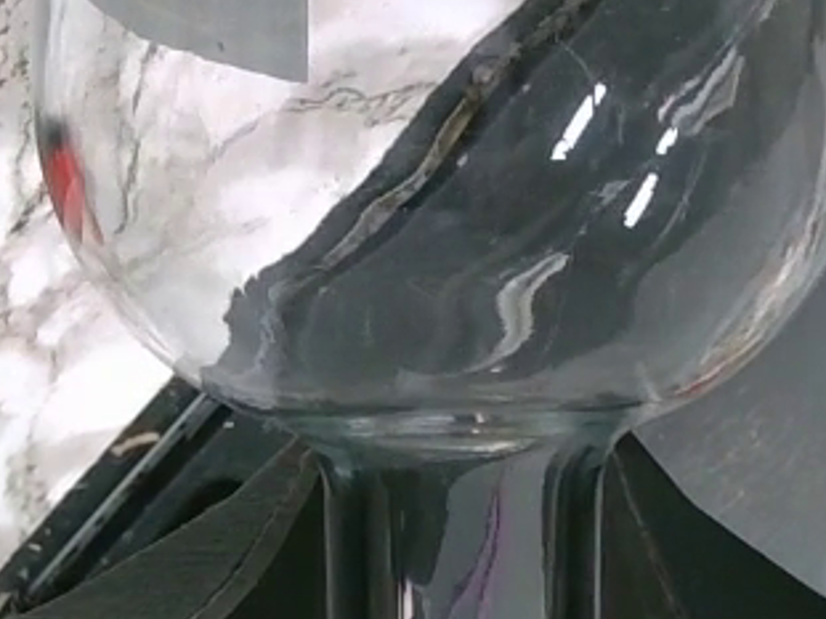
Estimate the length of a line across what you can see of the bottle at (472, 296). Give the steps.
Actual size ~ 7.2 cm
Endpoints: (112, 296), (800, 296)
Size in pixels = 800 - 112 = 688 px
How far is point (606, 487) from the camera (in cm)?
11.6
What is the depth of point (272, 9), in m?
0.09
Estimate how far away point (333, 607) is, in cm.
12.0
